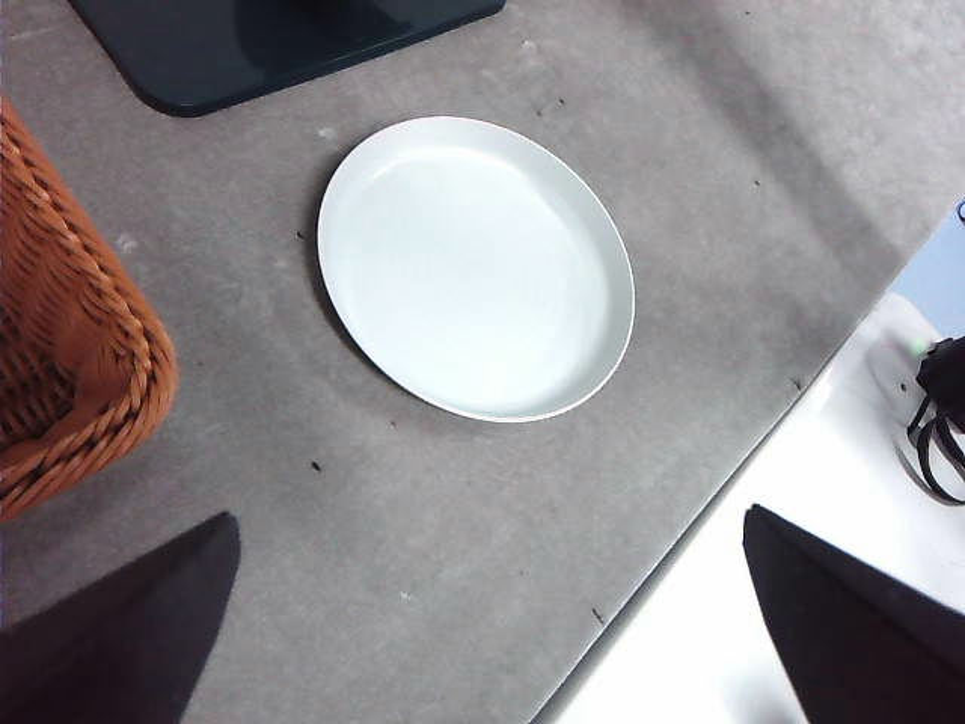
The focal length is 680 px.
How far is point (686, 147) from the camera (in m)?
0.508
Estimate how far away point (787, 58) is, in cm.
60.5
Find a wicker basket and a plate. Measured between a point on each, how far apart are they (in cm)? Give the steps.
Wicker basket: at (88, 370), depth ≈ 26.7 cm
Plate: at (474, 260), depth ≈ 39.3 cm
Offset across the image ≈ 15.9 cm
Depth offset = 39.3 - 26.7 = 12.6 cm
Straight-line distance = √(offset across the image² + depth offset²) = √(15.9² + 12.6²) = 20.3 cm
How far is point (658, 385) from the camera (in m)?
0.417
